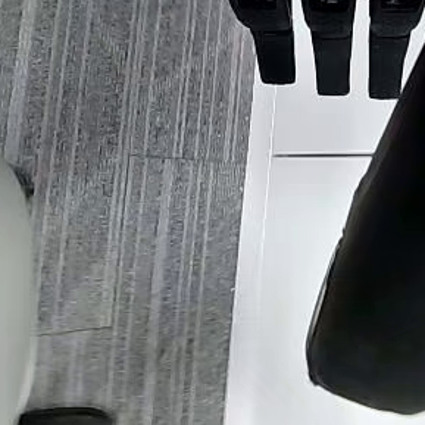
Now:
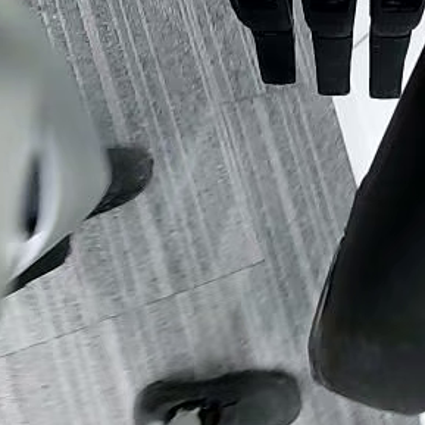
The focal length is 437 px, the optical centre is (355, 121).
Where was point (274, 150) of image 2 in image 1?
[166, 216]
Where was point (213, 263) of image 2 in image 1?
[54, 316]
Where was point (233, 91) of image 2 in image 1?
[147, 146]
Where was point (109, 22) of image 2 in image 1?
[47, 40]
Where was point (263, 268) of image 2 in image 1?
[108, 334]
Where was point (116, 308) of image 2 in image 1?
out of view
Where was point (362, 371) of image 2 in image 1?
on the gripper
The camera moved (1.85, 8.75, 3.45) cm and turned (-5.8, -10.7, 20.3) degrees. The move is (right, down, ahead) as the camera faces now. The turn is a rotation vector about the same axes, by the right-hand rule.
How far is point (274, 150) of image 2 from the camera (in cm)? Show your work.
In image 1: (166, 216)
Lens distortion: small
With the camera's turn undone = (166, 216) rotated by (5.8, 10.7, -20.3) degrees = (291, 209)
Shift in y = 209 - 150 = 59 px
Pixels from centre = 209 - 121 = 88 px
Depth = (focal length · move down - pixels from centre · move ahead) / shift = (437 · 8.75 - 88 · 3.45) / 59 = (3823.75 - 303.6) / 59 = 3520.15 / 59 = 59.7 cm
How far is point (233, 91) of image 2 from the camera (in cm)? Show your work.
In image 1: (147, 146)
Lens distortion: small
With the camera's turn undone = (147, 146) rotated by (5.8, 10.7, -20.3) degrees = (252, 154)
Shift in y = 154 - 91 = 63 px
Pixels from centre = 154 - 121 = 33 px
Depth = (focal length · move down - pixels from centre · move ahead) / shift = (437 · 8.75 - 33 · 3.45) / 63 = (3823.75 - 113.85) / 63 = 3709.9 / 63 = 58.9 cm
